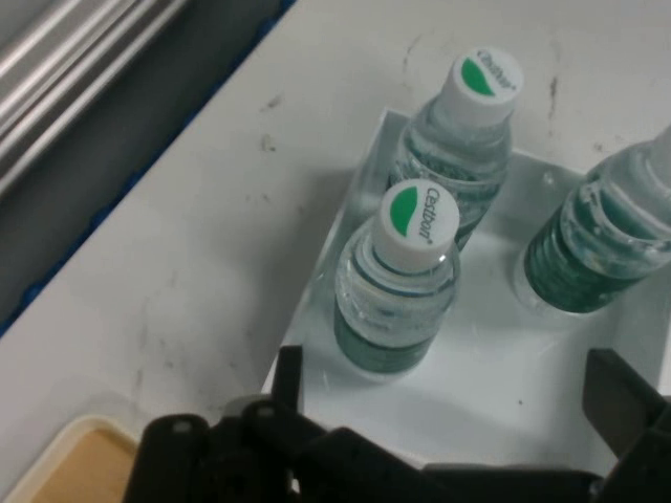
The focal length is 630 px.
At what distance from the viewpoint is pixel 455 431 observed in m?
0.393

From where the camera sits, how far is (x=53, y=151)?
0.595 m

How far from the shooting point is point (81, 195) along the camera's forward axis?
0.661m

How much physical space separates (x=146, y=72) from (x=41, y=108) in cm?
14.1

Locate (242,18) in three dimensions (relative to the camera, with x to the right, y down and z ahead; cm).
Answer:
(-11.1, -27.7, 76.0)

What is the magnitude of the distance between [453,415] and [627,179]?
179 mm

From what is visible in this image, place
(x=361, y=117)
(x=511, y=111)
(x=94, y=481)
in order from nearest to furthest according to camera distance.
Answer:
(x=511, y=111) < (x=94, y=481) < (x=361, y=117)

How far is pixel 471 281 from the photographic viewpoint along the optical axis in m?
0.433

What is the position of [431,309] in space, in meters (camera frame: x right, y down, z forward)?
(0.043, 0.026, 0.285)

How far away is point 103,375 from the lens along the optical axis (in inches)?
15.76

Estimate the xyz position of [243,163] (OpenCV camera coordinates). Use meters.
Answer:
(-0.068, -0.064, 0.464)

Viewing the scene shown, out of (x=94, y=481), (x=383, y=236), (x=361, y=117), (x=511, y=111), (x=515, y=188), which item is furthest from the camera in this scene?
(x=361, y=117)

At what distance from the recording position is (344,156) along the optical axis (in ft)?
1.541

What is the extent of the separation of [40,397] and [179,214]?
0.481 feet

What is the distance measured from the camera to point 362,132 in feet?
1.572

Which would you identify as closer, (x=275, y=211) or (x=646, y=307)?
(x=646, y=307)

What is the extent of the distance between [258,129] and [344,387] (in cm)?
20.4

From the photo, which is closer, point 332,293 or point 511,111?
point 511,111

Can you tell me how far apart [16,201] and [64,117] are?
0.092m

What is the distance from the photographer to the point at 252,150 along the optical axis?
1.539 feet

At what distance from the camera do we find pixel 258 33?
76.0cm

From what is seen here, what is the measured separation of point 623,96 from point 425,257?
0.340m
